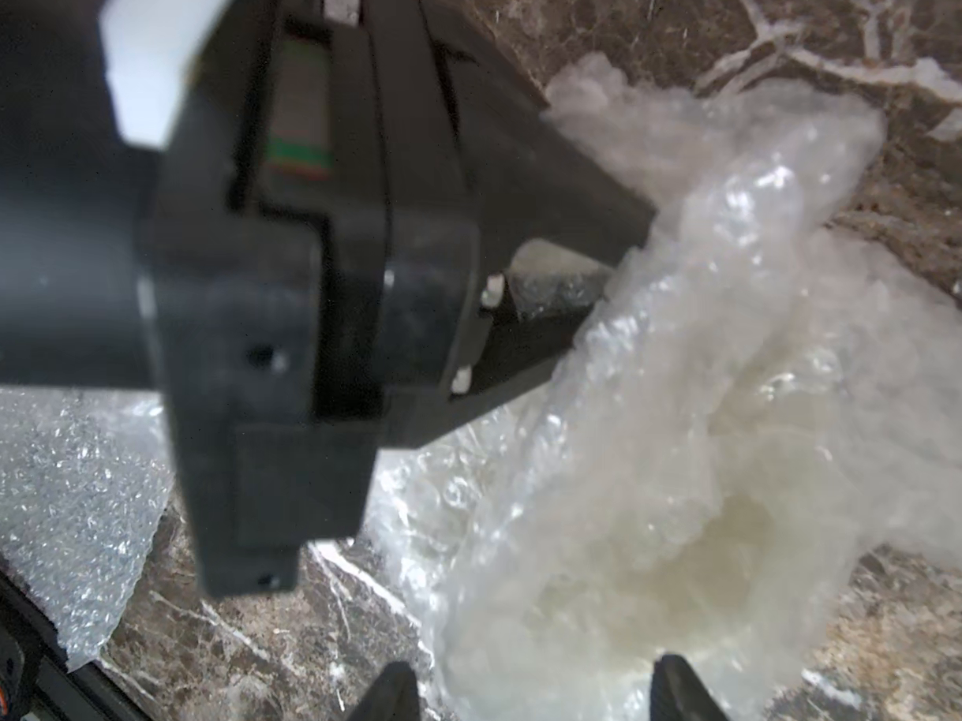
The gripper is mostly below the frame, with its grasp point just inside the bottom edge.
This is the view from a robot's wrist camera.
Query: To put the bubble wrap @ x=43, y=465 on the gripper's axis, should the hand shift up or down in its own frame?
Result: Down.
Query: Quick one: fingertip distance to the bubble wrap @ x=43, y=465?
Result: 34.5 cm.
